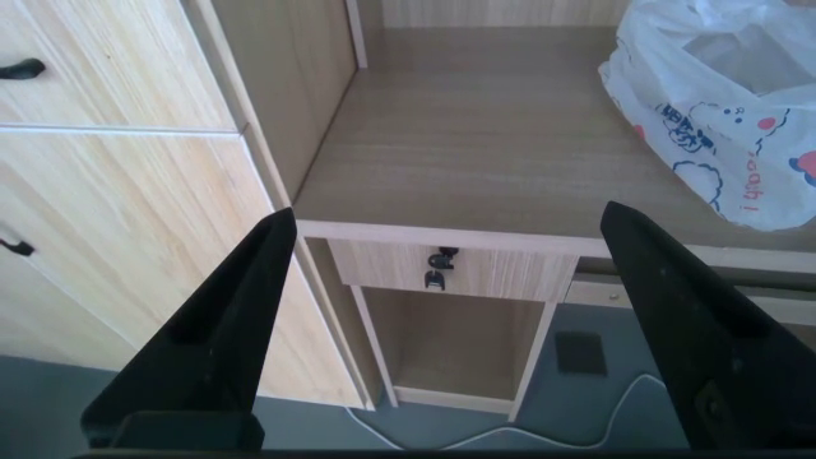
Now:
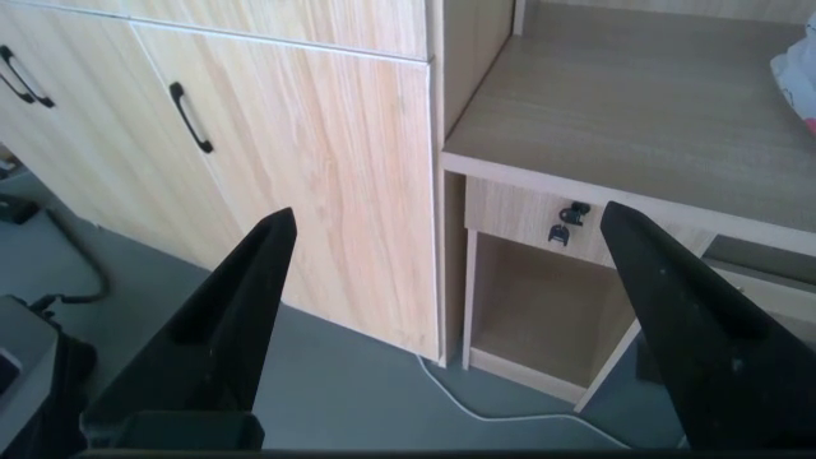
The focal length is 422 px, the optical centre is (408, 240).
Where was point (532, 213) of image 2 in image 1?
[404, 262]
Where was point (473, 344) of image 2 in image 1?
[395, 383]
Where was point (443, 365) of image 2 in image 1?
[371, 408]
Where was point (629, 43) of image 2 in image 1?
[474, 63]
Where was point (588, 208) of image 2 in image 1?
[456, 251]
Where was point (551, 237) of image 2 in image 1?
[427, 283]
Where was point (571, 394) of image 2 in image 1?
[502, 407]
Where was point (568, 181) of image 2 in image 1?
[426, 230]
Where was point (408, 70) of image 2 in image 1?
[222, 143]
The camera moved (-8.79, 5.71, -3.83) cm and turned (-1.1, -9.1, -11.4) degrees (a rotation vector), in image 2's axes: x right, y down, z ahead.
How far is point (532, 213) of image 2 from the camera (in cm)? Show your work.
In image 1: (404, 262)
Lens distortion: small
With the camera's turn undone = (404, 262) rotated by (1.1, 9.1, 11.4) degrees = (467, 260)
Disparity in x = 467 - 532 = -65 px
Pixels from centre = 467 - 408 = 59 px
Depth = (focal length × move right - pixels from centre × move ahead) / disparity = (422 × (-8.79) - 59 × (-3.83)) / (-65) = (-3709.38 - (-225.97)) / (-65) = -3483.41 / (-65) = 53.6 cm
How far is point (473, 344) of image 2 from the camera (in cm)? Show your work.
In image 1: (395, 383)
Lens distortion: small
With the camera's turn undone = (395, 383) rotated by (1.1, 9.1, 11.4) degrees = (434, 376)
Disparity in x = 434 - 473 = -39 px
Pixels from centre = 434 - 408 = 26 px
Depth = (focal length × move right - pixels from centre × move ahead) / disparity = (422 × (-8.79) - 26 × (-3.83)) / (-39) = (-3709.38 - (-99.58)) / (-39) = -3609.8 / (-39) = 92.6 cm
